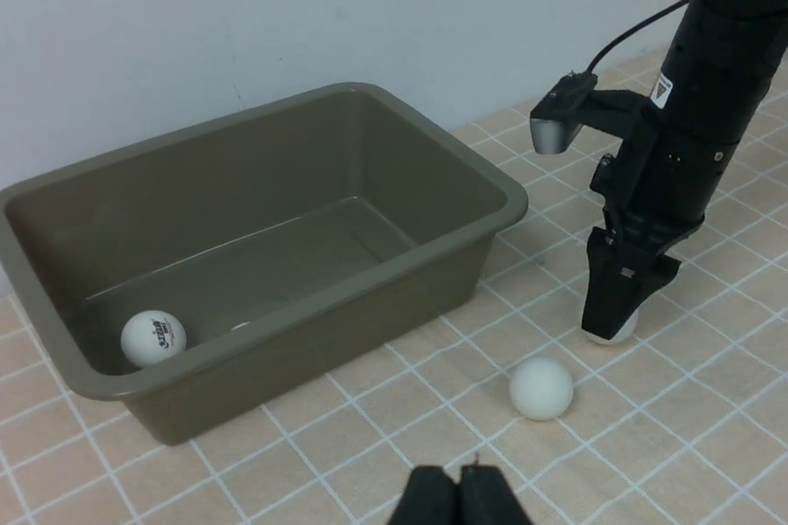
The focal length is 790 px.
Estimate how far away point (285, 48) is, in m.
0.615
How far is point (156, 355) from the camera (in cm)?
50.1
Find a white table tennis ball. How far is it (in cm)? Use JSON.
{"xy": [538, 380], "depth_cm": 49.4}
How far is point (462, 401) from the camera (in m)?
0.528
